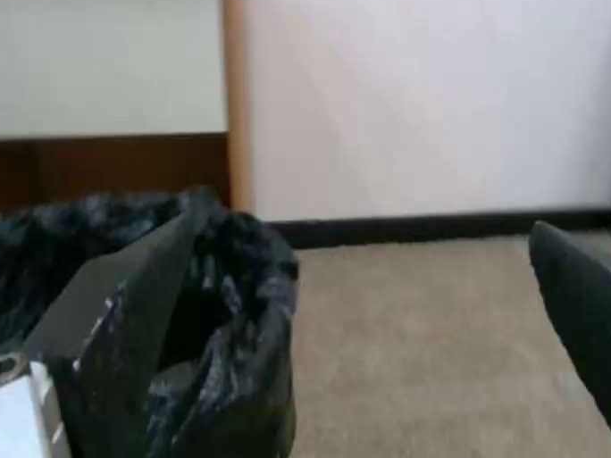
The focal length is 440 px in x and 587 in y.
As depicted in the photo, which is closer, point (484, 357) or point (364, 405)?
point (364, 405)

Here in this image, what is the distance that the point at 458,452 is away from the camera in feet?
1.753

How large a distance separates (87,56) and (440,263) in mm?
684

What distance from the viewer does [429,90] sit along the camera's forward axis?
868 millimetres

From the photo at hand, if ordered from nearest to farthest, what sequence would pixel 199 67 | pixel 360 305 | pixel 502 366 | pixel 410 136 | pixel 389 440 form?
pixel 199 67 → pixel 389 440 → pixel 502 366 → pixel 360 305 → pixel 410 136

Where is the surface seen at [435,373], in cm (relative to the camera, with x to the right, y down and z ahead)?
(19.5, 16.2, 64.1)

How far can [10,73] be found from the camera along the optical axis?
467mm

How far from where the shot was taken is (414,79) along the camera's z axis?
0.859 meters

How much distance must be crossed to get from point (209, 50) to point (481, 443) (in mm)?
487

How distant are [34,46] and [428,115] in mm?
679

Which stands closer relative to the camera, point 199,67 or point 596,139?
point 199,67

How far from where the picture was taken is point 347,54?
83.1cm

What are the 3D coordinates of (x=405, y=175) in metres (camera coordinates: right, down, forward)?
(0.212, -0.085, 0.917)

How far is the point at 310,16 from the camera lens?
2.644 ft

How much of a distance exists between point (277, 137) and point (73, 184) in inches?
14.92

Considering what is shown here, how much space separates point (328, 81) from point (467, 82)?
28.6cm

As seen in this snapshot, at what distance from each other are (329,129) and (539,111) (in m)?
0.454

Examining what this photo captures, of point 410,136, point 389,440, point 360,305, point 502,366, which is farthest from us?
point 410,136

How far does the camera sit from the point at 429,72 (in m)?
0.858

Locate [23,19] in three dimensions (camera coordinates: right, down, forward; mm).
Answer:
(-284, -159, 453)

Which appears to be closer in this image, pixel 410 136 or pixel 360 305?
pixel 360 305

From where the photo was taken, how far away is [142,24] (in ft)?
1.531

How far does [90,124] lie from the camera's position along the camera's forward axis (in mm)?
493
